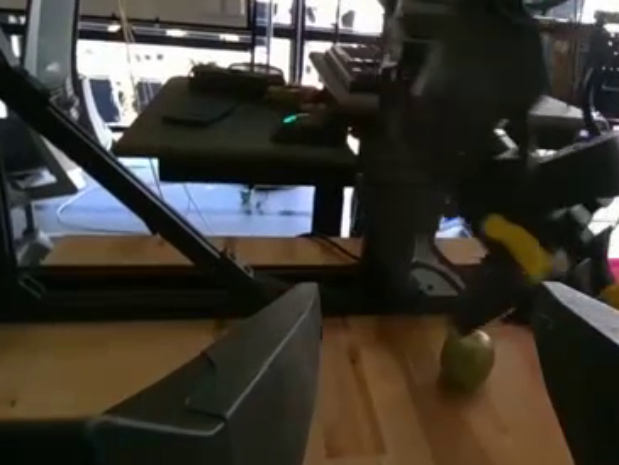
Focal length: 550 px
1. How far back from the lens is the spot at (616,447)? Report lengths in cm.
7.3 cm
2. What's the range from the camera to the spot at (245,148)? Report lengths in cm.
84.6 cm
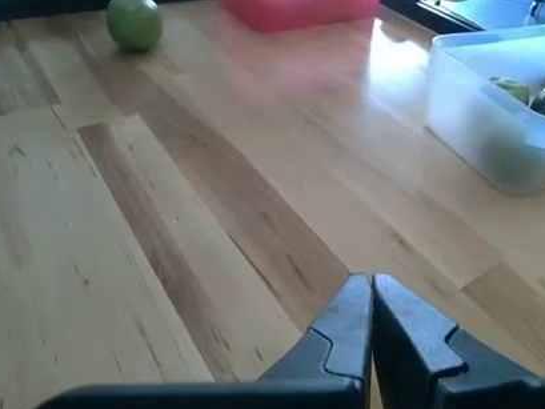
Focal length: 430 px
3. How far back from the lens is the spot at (93,109)? Report lengths in cm.
35.4 cm
4. What's the range from the camera to the spot at (180,251)? Report lengths in cm.
24.6 cm
